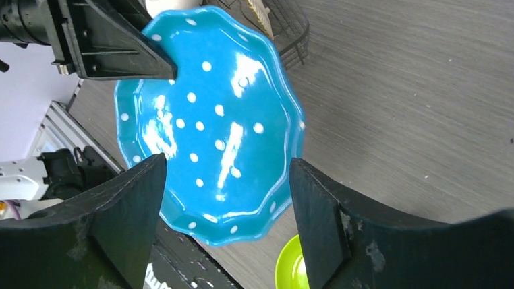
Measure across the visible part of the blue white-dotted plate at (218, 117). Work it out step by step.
Actual size ≈ 18.3 cm
Edge pixels: (196, 9), (224, 243)
Apparent size = √((224 - 196)² + (243 - 9)²) = 236 px
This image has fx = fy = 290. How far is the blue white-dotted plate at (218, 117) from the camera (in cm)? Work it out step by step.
Distance = focal length · actual size / apparent size = 290 · 18.3 / 236 = 22.5 cm
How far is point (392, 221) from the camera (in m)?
0.066
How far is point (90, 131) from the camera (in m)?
0.700
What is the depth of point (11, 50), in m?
0.665
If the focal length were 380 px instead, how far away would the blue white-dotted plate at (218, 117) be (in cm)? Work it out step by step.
Distance = focal length · actual size / apparent size = 380 · 18.3 / 236 = 29.5 cm
